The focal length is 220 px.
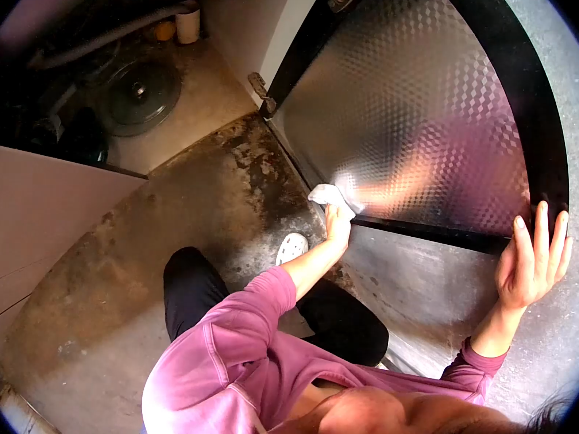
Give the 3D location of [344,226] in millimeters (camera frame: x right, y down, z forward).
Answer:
(125, 22, 496)

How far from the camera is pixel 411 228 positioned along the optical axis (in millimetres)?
339

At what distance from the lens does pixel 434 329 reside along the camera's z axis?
1.473 feet

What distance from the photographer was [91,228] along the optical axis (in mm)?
558

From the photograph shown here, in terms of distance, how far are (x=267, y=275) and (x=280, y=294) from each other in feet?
0.127

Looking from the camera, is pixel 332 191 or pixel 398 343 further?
pixel 398 343

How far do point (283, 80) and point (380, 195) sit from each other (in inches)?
13.97

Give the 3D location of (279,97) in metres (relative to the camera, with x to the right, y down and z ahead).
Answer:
(-0.020, -0.272, 0.457)

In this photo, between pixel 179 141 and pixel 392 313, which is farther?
pixel 392 313

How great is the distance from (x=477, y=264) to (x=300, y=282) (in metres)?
0.319

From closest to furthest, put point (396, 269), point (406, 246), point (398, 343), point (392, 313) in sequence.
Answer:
point (406, 246) → point (396, 269) → point (392, 313) → point (398, 343)

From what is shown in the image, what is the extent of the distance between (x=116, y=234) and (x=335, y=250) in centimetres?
70.0

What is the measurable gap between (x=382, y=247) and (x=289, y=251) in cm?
31.6

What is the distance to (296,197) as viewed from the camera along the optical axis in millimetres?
777

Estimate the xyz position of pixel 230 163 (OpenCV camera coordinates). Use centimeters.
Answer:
(-19.3, -17.5, 70.3)

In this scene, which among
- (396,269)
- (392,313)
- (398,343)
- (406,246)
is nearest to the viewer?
(406,246)

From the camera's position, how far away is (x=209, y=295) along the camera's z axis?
0.501m

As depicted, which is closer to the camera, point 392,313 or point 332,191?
point 332,191

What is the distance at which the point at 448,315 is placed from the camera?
0.368 metres

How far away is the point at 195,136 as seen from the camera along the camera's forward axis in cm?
54.0

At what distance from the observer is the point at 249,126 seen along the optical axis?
71.1cm

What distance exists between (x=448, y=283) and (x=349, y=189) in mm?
320

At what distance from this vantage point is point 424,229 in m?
0.321
